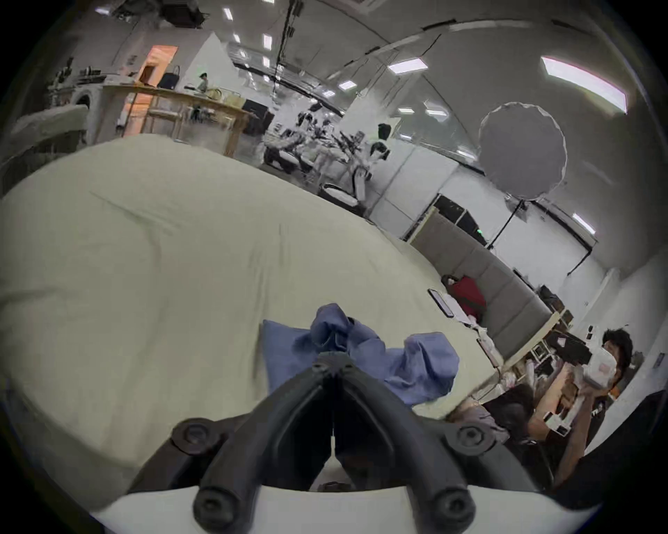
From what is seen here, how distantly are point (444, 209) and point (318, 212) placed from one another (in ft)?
14.309

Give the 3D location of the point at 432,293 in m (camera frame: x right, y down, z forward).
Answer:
(0.439, 0.117, 0.807)

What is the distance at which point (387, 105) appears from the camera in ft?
14.980

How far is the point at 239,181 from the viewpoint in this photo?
65.2 centimetres

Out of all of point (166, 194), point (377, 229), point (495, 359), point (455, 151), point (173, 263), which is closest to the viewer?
point (173, 263)

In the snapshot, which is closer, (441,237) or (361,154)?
(441,237)

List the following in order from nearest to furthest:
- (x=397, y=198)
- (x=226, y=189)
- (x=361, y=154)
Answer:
(x=226, y=189) < (x=361, y=154) < (x=397, y=198)

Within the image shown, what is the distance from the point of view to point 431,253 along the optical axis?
1322 millimetres

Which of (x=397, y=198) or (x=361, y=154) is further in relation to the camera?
(x=397, y=198)

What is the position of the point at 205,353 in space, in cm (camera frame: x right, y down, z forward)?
(-14.2, 9.5, 17.6)

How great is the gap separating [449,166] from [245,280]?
3323mm

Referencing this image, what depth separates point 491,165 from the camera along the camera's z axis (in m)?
1.168

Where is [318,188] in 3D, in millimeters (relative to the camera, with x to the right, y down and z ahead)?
(-306, -1526, 3627)

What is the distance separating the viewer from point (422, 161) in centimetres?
287.9

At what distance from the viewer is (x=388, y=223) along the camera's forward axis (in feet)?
10.918

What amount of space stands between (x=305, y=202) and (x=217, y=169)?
41.6 cm

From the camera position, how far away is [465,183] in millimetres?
6294

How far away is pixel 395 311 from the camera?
501 mm

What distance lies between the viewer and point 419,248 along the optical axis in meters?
1.434

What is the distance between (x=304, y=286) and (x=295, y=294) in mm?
38

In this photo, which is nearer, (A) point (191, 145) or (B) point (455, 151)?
(A) point (191, 145)

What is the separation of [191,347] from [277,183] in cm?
89.4

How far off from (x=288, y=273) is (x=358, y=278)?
0.703ft
